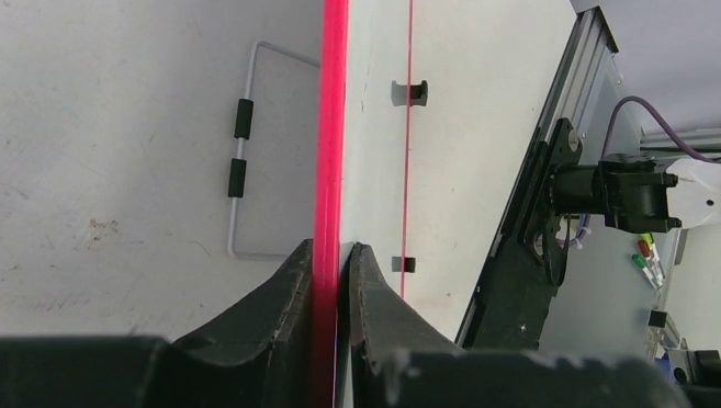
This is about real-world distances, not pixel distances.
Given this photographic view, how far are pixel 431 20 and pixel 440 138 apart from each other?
116 mm

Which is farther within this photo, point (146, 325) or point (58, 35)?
point (146, 325)

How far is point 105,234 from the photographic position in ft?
0.889

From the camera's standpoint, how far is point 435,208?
1.554ft

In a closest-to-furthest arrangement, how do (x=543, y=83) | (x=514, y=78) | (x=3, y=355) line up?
(x=3, y=355)
(x=514, y=78)
(x=543, y=83)

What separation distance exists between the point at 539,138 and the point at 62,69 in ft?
1.740

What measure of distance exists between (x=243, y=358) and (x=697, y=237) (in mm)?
2843

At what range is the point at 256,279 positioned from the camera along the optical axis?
1.112ft

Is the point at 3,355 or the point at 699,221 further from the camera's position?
the point at 699,221

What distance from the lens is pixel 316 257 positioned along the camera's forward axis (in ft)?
0.369

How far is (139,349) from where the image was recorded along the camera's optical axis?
1.46 inches

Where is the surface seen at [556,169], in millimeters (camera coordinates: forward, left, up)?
(615, -253, 45)

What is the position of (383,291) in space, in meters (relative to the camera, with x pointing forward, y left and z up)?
(0.101, -0.005, -0.018)

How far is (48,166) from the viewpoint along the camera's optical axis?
25.1 centimetres

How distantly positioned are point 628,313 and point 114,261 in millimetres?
840

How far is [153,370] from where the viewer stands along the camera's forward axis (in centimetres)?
3.8

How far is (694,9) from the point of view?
0.663 meters

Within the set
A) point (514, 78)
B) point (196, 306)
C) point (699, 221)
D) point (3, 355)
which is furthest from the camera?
point (514, 78)

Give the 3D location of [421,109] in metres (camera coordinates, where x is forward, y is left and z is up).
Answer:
(0.458, -0.059, 0.091)

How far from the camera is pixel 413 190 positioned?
1.484ft

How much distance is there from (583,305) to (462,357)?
0.758 meters

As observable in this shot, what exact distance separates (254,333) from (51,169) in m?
0.232

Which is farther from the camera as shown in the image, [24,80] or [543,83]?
[543,83]
